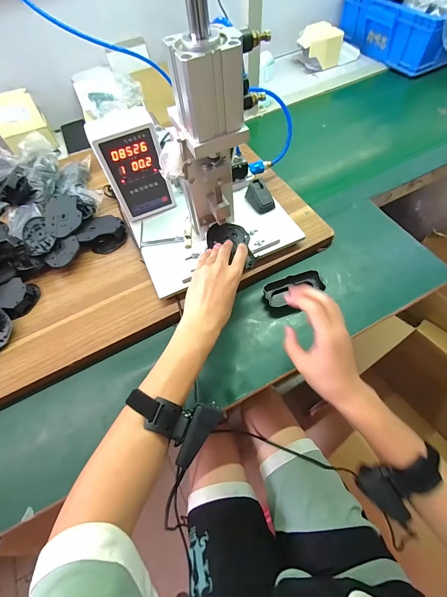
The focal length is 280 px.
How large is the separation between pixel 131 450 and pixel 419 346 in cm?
91.5

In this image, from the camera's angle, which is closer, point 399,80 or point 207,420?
point 207,420

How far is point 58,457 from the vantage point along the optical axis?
43.7 cm

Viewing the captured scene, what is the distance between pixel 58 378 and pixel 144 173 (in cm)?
39.7

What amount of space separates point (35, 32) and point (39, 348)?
0.891 meters

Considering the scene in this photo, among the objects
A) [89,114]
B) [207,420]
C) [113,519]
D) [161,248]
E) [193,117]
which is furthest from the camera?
[89,114]

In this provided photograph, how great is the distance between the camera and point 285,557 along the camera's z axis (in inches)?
19.81

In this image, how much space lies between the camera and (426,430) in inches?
42.69

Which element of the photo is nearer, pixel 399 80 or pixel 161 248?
pixel 161 248

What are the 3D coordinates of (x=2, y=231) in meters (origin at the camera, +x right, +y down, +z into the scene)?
(-0.518, -0.157, 0.656)

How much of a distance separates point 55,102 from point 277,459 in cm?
119.6

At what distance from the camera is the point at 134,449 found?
0.291 meters

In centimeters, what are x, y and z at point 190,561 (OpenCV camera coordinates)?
(-5.8, 46.7, 49.7)

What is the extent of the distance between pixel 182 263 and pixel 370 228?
1.402ft

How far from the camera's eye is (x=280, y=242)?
54.1 cm

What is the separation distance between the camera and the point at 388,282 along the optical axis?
0.532 m

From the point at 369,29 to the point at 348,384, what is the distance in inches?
48.29

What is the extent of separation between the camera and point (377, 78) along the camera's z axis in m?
0.971

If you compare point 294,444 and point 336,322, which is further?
point 294,444

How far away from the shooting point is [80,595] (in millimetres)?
216

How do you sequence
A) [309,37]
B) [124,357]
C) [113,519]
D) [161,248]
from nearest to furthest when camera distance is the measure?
[113,519] < [124,357] < [161,248] < [309,37]

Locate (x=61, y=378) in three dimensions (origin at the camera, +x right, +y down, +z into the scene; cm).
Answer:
(-27.5, 13.6, 47.7)

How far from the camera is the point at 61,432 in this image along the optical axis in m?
0.450
